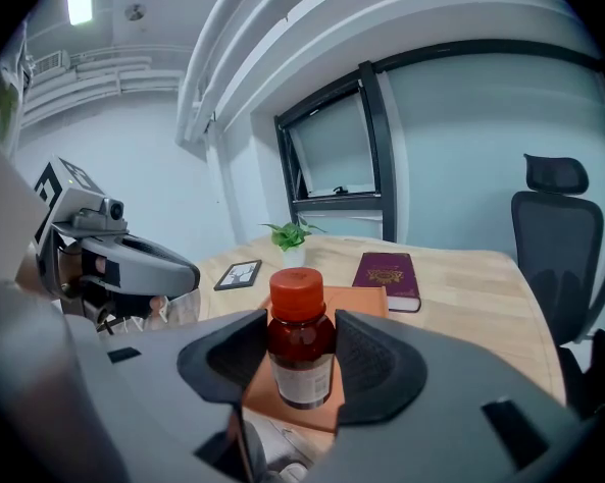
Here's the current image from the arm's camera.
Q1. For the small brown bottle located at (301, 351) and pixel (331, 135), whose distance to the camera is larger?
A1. pixel (331, 135)

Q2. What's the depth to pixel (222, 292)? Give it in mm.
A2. 507 millimeters.

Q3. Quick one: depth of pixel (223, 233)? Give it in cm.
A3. 185.2 centimeters from the camera.

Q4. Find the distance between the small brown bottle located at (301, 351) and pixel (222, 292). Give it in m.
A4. approx 0.544 meters

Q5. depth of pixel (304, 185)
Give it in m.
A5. Estimated at 1.505 meters.

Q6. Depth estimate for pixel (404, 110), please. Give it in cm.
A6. It's 64.3 centimeters away.

